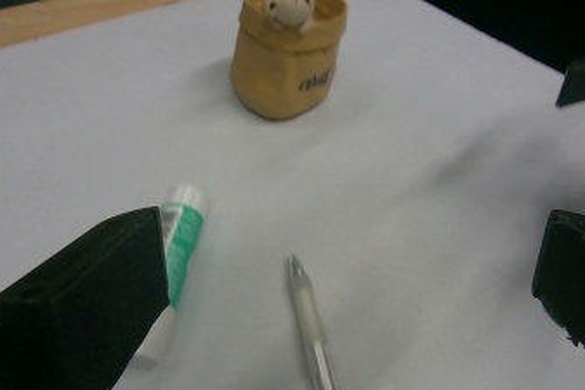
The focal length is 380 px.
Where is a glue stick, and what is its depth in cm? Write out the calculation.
Pixel: (184, 205)
Edges: (156, 363), (187, 186)
Apparent span = sqrt((187 - 156)^2 + (363 - 186)^2) = 180 px
Physical span: about 9.4 cm
Distance from the camera = focal length * physical span / apparent span = 380 * 9.4 / 180 = 19.8 cm
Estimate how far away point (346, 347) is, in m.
0.20
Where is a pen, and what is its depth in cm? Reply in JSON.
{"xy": [302, 292], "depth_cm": 21.0}
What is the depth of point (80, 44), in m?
0.32
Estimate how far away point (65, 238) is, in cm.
21.0
